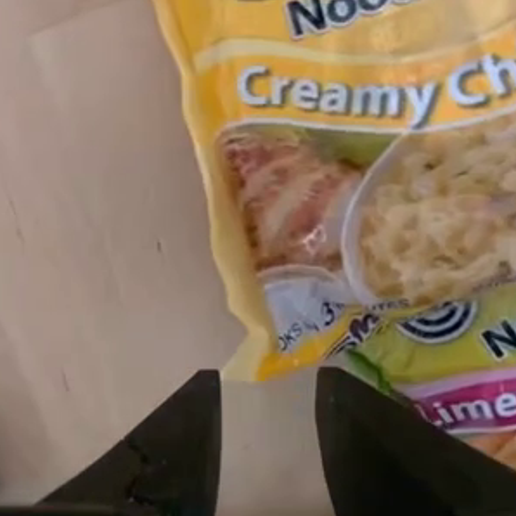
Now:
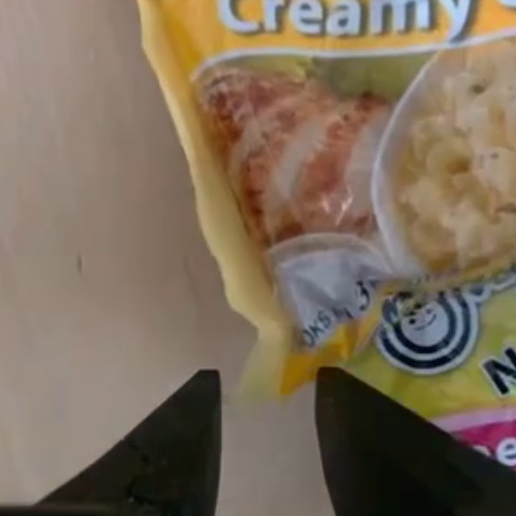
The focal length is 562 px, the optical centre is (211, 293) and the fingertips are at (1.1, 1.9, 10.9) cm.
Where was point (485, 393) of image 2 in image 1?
[484, 357]
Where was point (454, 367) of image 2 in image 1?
[458, 336]
